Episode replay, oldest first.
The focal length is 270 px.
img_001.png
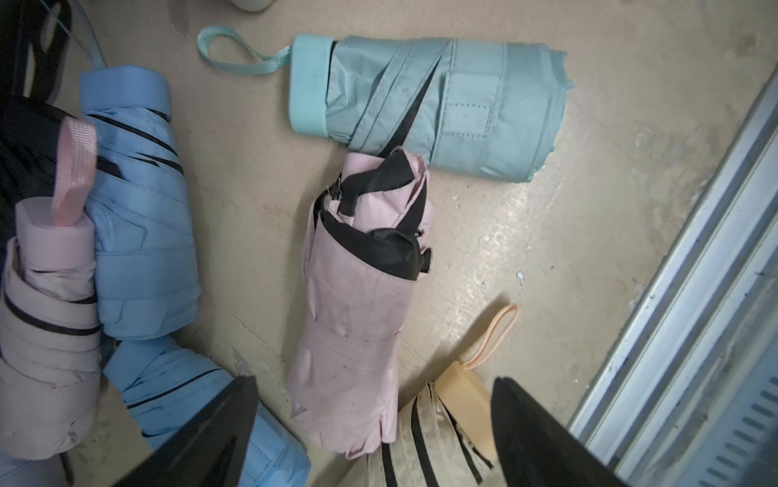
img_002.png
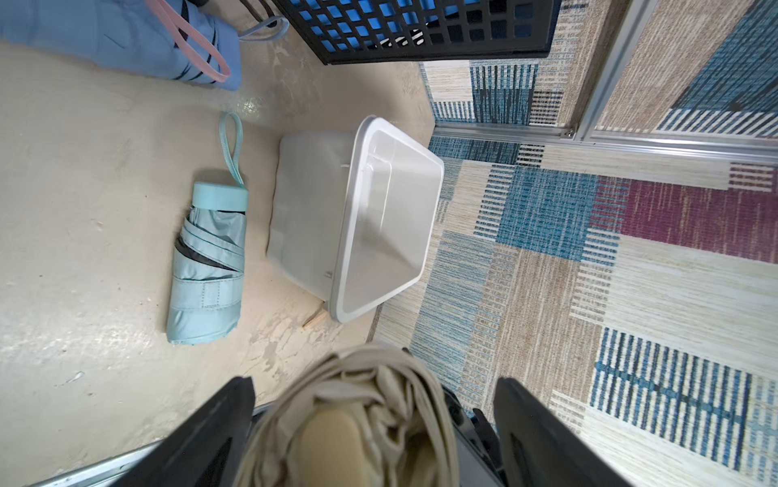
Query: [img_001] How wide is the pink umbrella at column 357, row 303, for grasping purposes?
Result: 5.9 cm.
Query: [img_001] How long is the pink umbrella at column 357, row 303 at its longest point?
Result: 16.5 cm.
